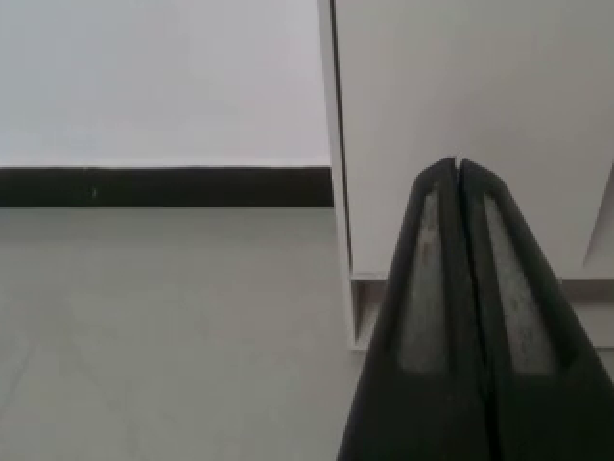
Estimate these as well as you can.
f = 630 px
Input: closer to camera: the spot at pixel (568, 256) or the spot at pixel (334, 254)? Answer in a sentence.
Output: I'd say the spot at pixel (568, 256).
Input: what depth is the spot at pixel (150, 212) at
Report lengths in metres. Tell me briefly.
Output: About 0.894 m.
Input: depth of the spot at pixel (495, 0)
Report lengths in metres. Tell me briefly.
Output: Estimated at 0.403 m.
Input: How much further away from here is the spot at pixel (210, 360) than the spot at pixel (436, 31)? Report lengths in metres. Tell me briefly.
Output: By about 0.304 m.
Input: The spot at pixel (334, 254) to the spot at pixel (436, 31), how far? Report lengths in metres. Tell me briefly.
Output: Straight line: 0.428 m.
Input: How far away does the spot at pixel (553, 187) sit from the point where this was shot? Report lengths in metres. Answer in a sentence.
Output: It's 0.513 m away.
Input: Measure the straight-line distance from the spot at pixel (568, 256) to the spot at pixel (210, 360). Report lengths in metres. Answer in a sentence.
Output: It comes to 0.401 m.
